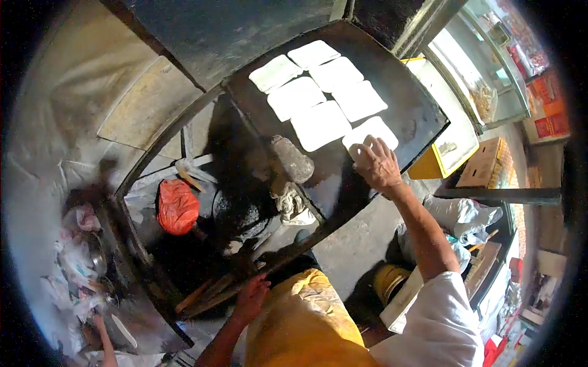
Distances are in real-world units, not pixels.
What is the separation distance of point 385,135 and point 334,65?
282 millimetres

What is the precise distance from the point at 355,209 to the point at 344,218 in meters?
0.040

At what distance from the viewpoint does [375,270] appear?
1.154 m

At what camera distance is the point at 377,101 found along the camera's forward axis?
49.2cm

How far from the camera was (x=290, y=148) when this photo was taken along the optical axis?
46.1 centimetres

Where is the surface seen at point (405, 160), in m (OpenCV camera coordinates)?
(0.352, -0.079, 0.486)

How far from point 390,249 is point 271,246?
2.772 feet

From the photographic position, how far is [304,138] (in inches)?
19.87

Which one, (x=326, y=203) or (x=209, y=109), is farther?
(x=209, y=109)

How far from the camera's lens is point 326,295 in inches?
22.31

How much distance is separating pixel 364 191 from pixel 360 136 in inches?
6.12

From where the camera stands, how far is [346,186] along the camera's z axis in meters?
0.501

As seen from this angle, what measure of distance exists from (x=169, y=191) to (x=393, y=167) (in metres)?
1.080

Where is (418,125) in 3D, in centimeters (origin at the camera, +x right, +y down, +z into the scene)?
(42.2, -19.8, 48.4)

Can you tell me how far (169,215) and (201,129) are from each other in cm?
56.4

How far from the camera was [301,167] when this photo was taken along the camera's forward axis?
0.465 m

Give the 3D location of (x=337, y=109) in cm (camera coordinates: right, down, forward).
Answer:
(14.0, -22.3, 50.4)

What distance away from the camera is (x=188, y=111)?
22.59 inches

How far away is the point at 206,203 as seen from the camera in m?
1.099
